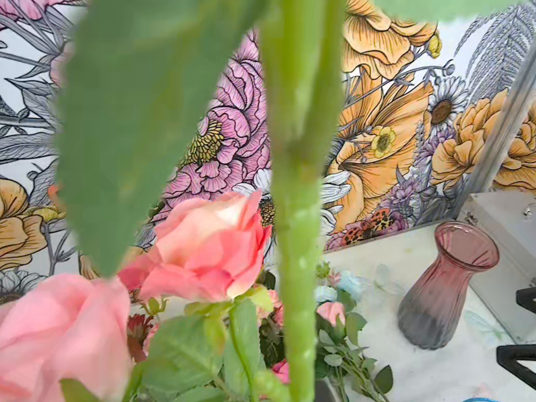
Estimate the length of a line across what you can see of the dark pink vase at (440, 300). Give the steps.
True size ≈ 22.6 cm
Endpoints: (419, 346), (475, 227)
Apparent size = √((475 − 419)² + (346 − 227)²) = 132 px
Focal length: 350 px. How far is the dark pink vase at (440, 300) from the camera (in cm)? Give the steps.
Distance from the camera = focal length × true size / apparent size = 350 × 22.6 / 132 = 59.9 cm
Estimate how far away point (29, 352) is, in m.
0.123
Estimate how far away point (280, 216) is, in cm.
7.0
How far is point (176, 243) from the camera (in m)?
0.174
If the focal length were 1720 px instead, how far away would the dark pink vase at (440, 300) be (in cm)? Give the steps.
Distance from the camera = focal length × true size / apparent size = 1720 × 22.6 / 132 = 294.5 cm
